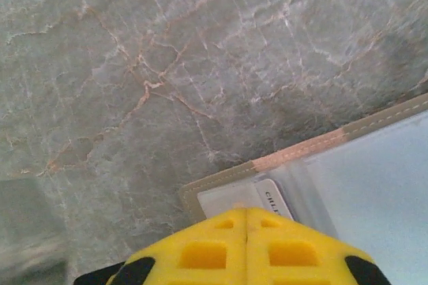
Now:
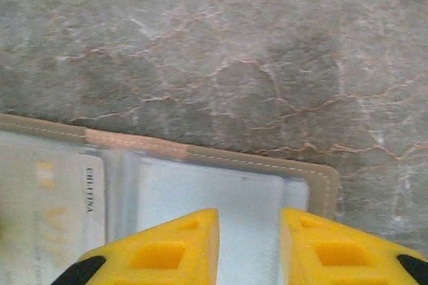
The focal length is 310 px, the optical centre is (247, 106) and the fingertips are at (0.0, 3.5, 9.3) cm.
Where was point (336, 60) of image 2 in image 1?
out of view
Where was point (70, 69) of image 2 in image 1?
[264, 108]
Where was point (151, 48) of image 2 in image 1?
[341, 74]
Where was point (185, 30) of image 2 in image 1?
[375, 48]
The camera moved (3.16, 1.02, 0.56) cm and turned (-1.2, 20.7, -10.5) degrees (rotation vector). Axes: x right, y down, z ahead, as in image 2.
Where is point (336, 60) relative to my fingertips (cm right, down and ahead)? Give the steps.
Match in image 1: out of view, so can't triangulate
Estimated depth ≈ 11.1 cm
Right of the camera = (x - centre x) * depth / focal length = (336 - 247) * 11.1 / 310 = 3.2 cm
Down from the camera = (y - centre y) * depth / focal length = (60 - 106) * 11.1 / 310 = -1.6 cm
Offset = (right, down, depth) - fingertips = (3.2, -1.6, 11.1) - (0.0, 3.5, 9.3) = (3.2, -5.1, 1.8) cm
Between the fingers? no
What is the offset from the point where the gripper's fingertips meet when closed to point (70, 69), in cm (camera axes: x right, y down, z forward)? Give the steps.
Match in image 1: (264, 108)
Lens distortion: small
Without the rotation = (264, 108) rotated by (1.2, -20.7, 10.5) degrees = (149, 94)
Disparity in x = 149 - 70 = 79 px
Pixels from centre = 149 - 247 = -98 px
Depth = (focal length * move right - pixels from centre * move ahead) / disparity = (310 * 3.16 - (-98) * 0.56) / 79 = (979.6 - (-54.88)) / 79 = 1034.48 / 79 = 13.1 cm
Right of the camera = (x - centre x) * depth / focal length = (70 - 247) * 13.1 / 310 = -7.5 cm
Down from the camera = (y - centre y) * depth / focal length = (69 - 106) * 13.1 / 310 = -1.6 cm
Offset = (right, down, depth) - fingertips = (-7.5, -1.6, 13.1) - (0.0, 3.5, 9.3) = (-7.5, -5.1, 3.8) cm
Between the fingers? no
